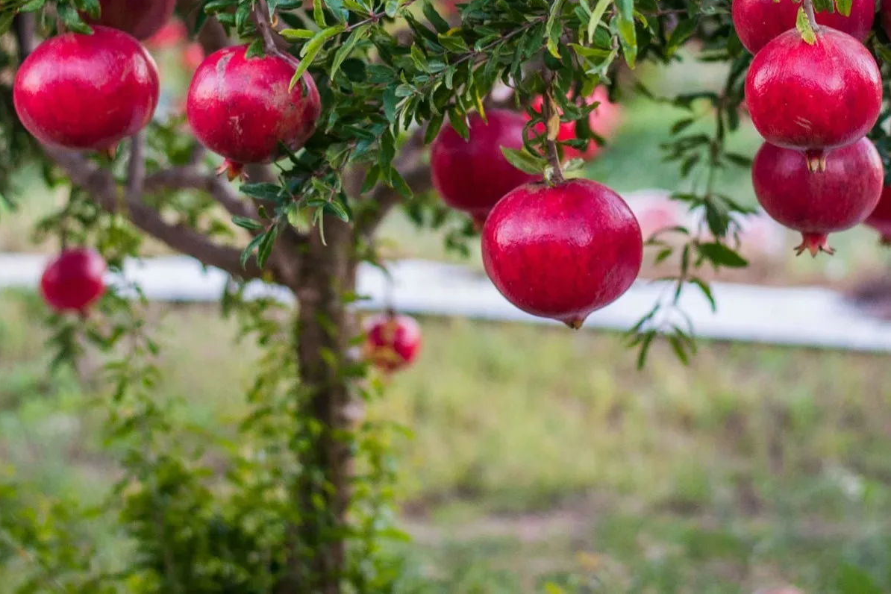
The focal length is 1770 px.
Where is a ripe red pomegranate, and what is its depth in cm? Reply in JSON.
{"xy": [563, 248], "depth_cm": 108.7}
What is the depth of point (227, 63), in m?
1.141
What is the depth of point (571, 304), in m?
1.095
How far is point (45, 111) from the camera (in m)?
1.182
